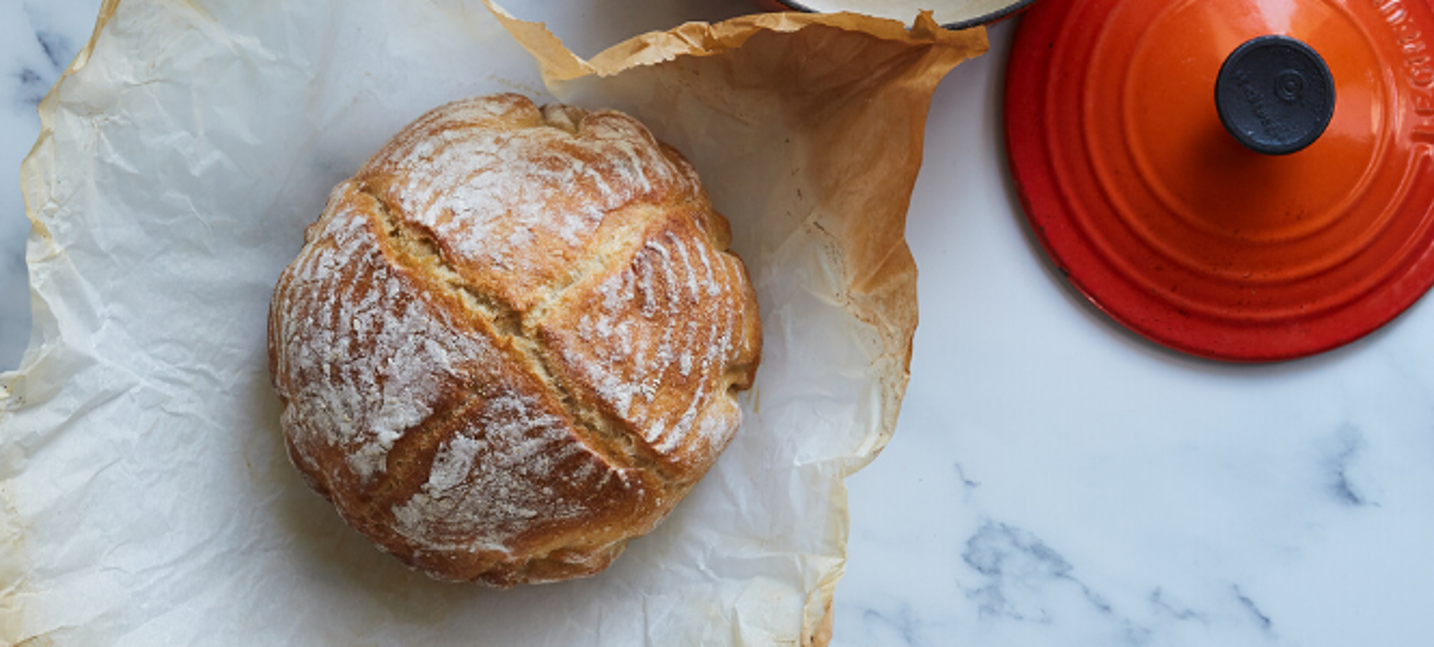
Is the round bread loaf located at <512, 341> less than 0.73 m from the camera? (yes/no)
Yes
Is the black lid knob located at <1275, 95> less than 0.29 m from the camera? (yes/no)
No
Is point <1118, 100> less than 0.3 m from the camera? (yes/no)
No
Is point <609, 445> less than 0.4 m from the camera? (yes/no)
No
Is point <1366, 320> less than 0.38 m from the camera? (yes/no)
No
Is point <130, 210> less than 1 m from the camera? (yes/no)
Yes
